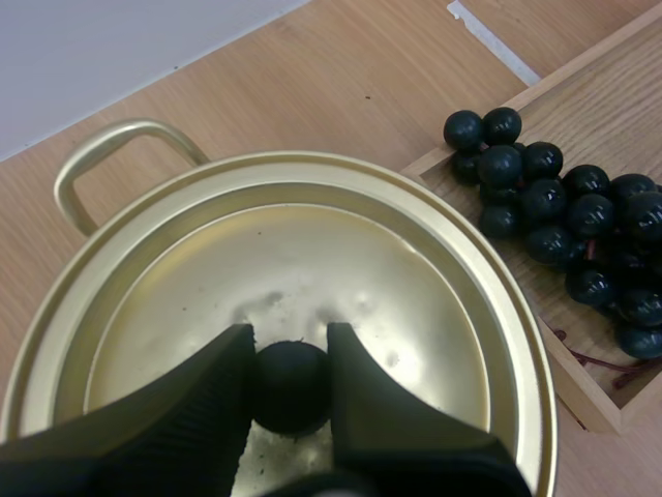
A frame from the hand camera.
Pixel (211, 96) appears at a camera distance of ten inches.
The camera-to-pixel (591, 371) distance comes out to eight inches.
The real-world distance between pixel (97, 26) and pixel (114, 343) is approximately nine inches.
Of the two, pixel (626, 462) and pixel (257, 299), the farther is pixel (626, 462).
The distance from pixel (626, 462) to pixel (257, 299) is eight inches.
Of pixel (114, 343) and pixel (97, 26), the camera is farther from pixel (97, 26).
